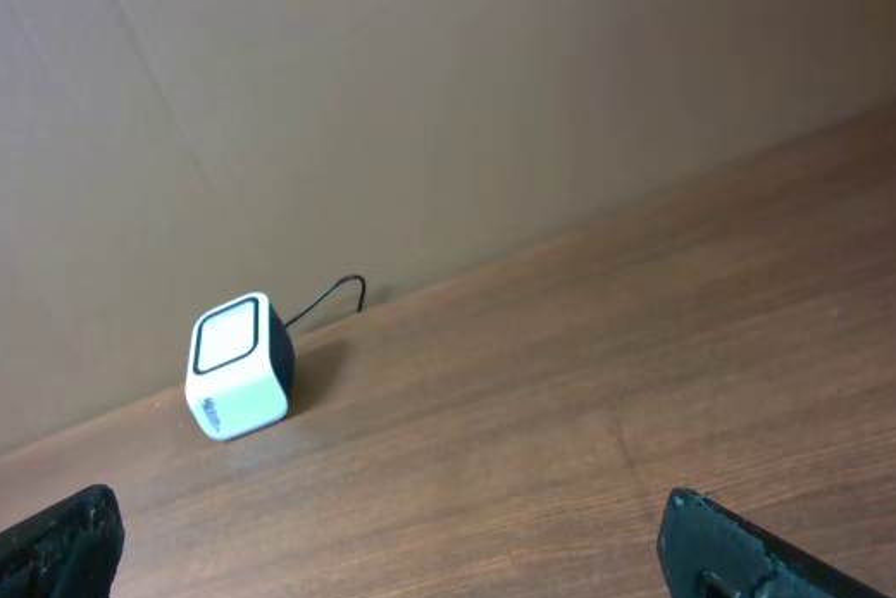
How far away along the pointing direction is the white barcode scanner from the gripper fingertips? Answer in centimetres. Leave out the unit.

38.8

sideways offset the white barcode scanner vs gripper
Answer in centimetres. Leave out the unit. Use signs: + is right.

-14.2

